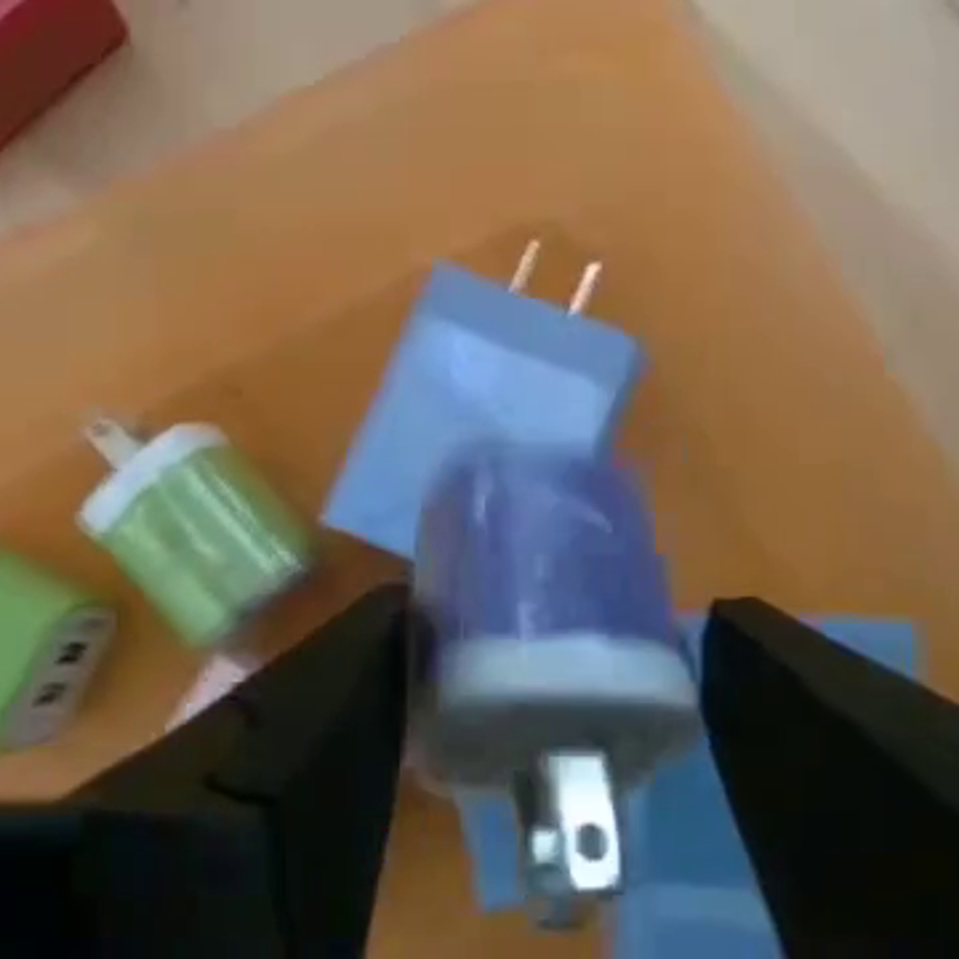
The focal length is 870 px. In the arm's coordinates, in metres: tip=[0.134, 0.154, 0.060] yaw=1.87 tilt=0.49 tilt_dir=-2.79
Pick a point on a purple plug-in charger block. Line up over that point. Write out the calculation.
Purple plug-in charger block: at (539, 600)
Going straight down, the gripper lands at: (564, 619)
Error right in the picture ~ -0.004 m
Error up in the picture ~ 0.002 m
Picture right, in the arm's axes = (cos(yaw), sin(yaw)) = (cos(1.87), sin(1.87)) = (-0.295, 0.956)
Picture up, in the arm's axes = (-sin(yaw), cos(yaw)) = (-0.956, -0.295)
Move = error right * picture right + error up * picture up = -0.004 * (-0.295, 0.956) + 0.002 * (-0.956, -0.295) = (-0.001, -0.004) m
New position = tip + move = (0.134, 0.154) + (-0.001, -0.004) = (0.133, 0.150) m
Distance to move = sqrt((-0.001)**2 + (-0.004)**2) = 0.004 m
Already lined up (within 0.02 m)? 0.004 < 0.02, so yes
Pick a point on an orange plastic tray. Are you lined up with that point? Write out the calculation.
Orange plastic tray: at (779, 347)
Going straight down, the gripper lands at: (564, 619)
Error right in the picture ~ 0.053 m
Error up in the picture ~ 0.057 m
Picture right, in the arm's axes = (cos(yaw), sin(yaw)) = (cos(1.87), sin(1.87)) = (-0.295, 0.956)
Picture up, in the arm's axes = (-sin(yaw), cos(yaw)) = (-0.956, -0.295)
Move = error right * picture right + error up * picture up = 0.053 * (-0.295, 0.956) + 0.057 * (-0.956, -0.295) = (-0.070, 0.034) m
New position = tip + move = (0.134, 0.154) + (-0.070, 0.034) = (0.064, 0.188) m
Distance to move = sqrt((-0.070)**2 + 0.034**2) = 0.078 m
Lined up (within 0.02 m)? 0.078 >= 0.02, so no
